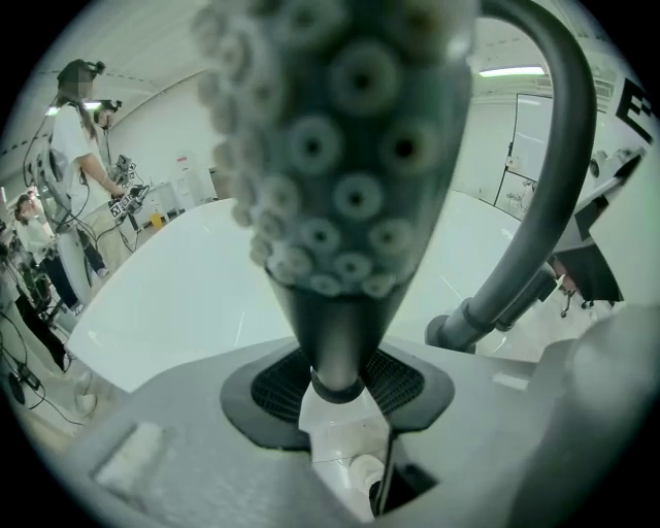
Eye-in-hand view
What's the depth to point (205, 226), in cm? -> 54.2 cm
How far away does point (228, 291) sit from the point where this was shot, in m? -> 0.594 m
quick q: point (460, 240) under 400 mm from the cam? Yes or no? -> No
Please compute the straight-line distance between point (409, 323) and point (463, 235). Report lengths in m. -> 0.570 m
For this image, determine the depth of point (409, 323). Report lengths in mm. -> 607 mm
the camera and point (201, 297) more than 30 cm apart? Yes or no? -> Yes
